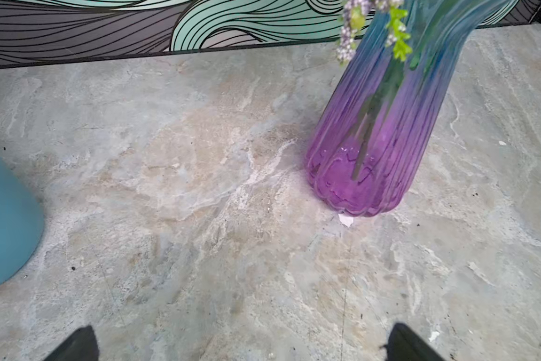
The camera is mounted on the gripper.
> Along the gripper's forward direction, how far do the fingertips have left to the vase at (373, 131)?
17.0cm
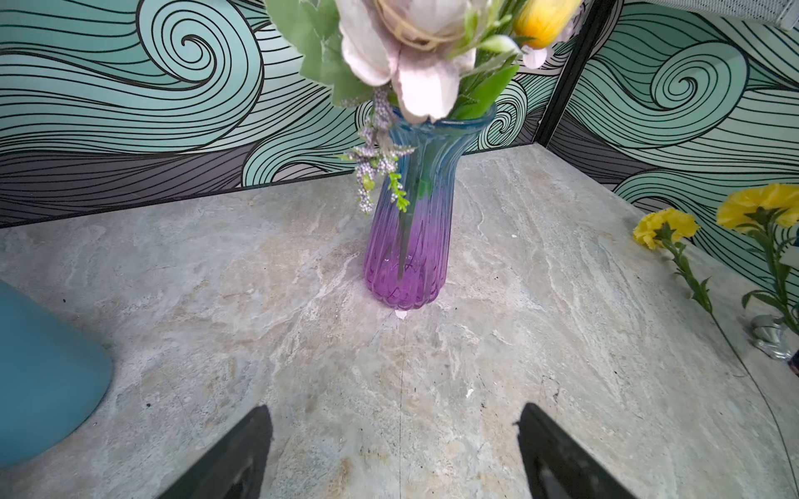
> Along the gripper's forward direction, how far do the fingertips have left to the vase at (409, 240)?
19.3cm
